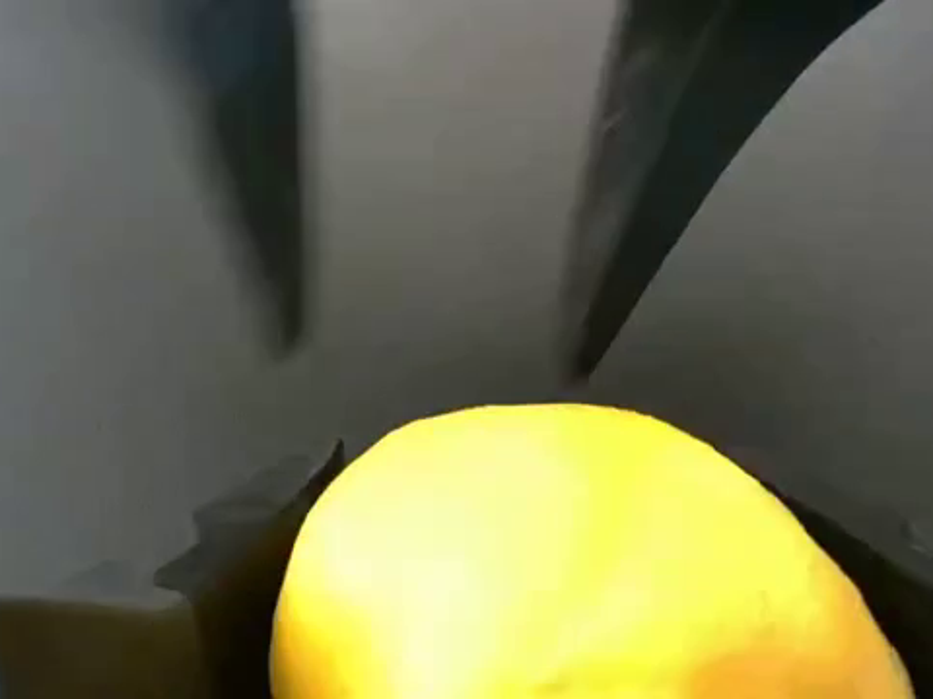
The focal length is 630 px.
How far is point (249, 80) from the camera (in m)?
0.070
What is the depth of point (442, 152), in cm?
17.7
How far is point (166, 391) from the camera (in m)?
0.129
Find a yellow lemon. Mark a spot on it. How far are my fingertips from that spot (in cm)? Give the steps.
Where the fingertips would meet: at (528, 466), depth ~ 11.0 cm
Yellow lemon: at (545, 554), depth ~ 5.8 cm
Forward = object depth - fingertip depth = 5.8 - 11.0 = -5.2 cm
Right of the fingertips ~ -0.3 cm
Down from the fingertips ~ -0.1 cm
Straight-line distance = sqrt(forward**2 + right**2 + down**2) = sqrt((-5.2)**2 + (-0.3)**2 + (-0.1)**2) = 5.2 cm
